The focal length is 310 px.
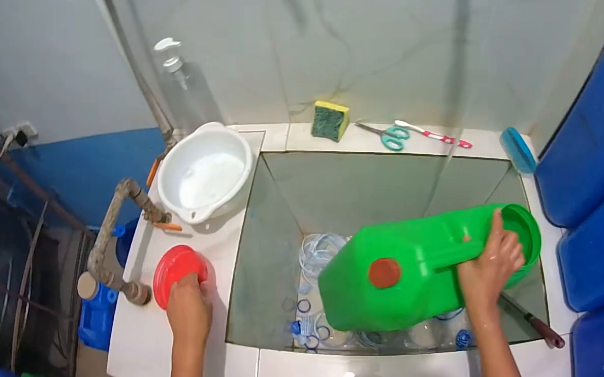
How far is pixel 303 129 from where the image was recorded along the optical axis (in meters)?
0.71

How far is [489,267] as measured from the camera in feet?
1.20

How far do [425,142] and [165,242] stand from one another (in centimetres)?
59.4

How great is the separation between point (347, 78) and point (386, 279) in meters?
0.42

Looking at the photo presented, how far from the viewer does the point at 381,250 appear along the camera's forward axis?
0.40 meters

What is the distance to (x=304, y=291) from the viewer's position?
3.008 ft

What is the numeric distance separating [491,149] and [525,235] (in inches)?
10.02

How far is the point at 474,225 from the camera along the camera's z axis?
46.0 cm

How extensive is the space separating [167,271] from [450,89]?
701mm

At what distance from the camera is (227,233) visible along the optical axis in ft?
1.97

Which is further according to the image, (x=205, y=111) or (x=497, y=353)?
(x=205, y=111)

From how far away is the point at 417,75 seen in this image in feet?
1.93

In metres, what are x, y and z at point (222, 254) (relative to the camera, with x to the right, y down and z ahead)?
(-0.153, 0.124, 0.577)

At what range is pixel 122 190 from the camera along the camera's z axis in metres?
0.49

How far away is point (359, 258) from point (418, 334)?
536mm

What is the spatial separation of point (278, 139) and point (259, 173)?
0.09m

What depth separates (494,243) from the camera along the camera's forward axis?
1.222 feet

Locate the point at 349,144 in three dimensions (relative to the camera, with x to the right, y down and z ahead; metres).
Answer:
(0.101, -0.096, 0.673)

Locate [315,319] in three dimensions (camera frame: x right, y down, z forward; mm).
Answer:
(30, 375, 843)
